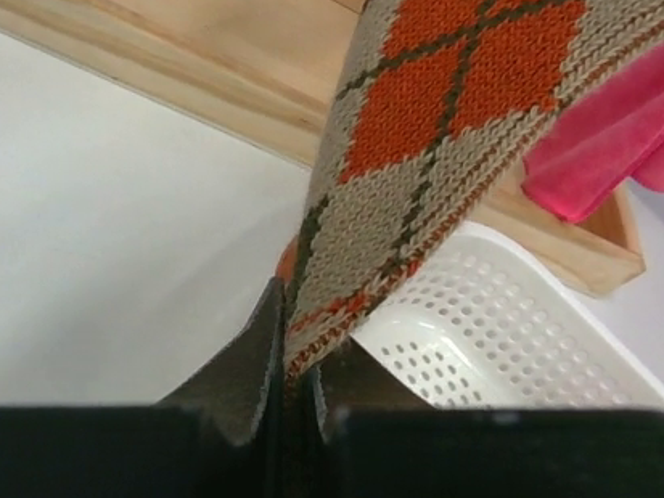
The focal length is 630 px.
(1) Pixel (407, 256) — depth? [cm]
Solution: 9.7
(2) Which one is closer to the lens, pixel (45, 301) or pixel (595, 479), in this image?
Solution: pixel (595, 479)
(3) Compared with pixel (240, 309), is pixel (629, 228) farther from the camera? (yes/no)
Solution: yes
